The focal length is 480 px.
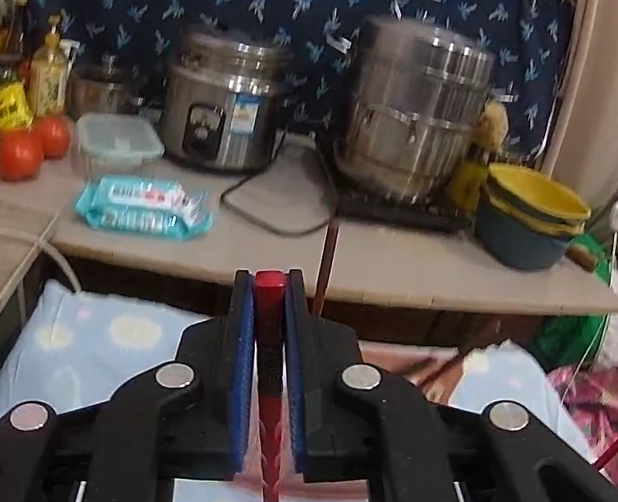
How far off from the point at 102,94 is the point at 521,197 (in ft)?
2.86

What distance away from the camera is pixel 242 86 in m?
0.81

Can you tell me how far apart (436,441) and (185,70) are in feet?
2.79

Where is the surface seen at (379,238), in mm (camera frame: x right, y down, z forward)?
(125, -21, 849)

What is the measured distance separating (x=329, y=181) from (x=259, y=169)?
0.488 ft

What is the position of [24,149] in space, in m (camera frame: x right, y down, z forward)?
(-0.460, -0.149, 0.660)

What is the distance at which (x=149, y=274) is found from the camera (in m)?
0.65

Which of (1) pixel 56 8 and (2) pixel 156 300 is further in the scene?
(1) pixel 56 8

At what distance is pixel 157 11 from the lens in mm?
977

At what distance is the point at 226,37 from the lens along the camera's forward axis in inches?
31.56

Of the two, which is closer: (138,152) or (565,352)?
(138,152)

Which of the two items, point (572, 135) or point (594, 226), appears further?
point (594, 226)

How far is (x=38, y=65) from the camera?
813 mm

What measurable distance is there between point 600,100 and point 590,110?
0.132 feet

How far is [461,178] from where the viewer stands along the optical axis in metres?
1.04

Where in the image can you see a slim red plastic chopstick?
(269, 400)

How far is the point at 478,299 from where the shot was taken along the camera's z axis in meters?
0.75

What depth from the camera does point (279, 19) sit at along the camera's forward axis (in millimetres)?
1012
